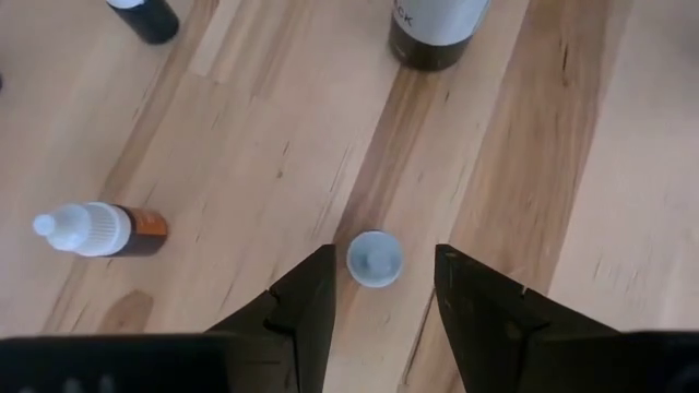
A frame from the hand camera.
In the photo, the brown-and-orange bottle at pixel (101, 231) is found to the left of the gripper.
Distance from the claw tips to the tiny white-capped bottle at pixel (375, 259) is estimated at 0.8 cm.
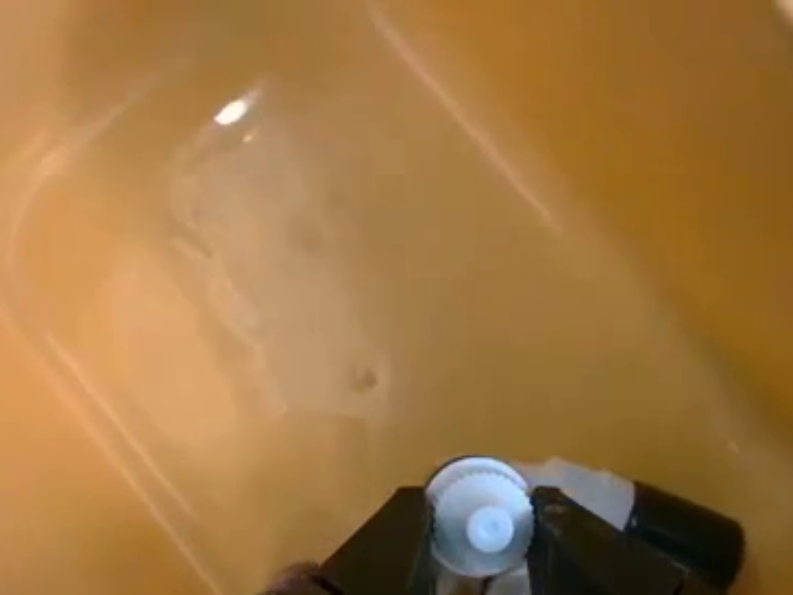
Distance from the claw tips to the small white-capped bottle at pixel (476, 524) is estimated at 0.7 cm.
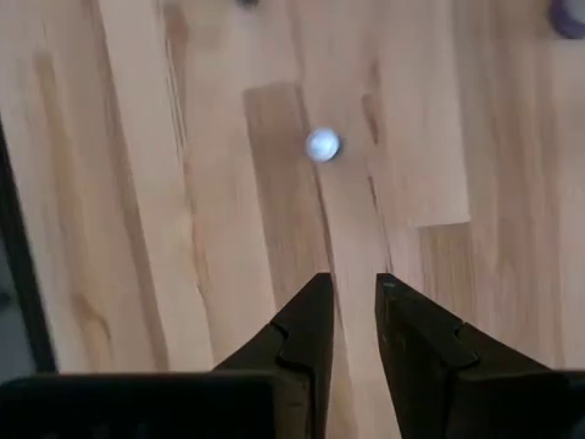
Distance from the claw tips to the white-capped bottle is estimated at 11.7 cm.
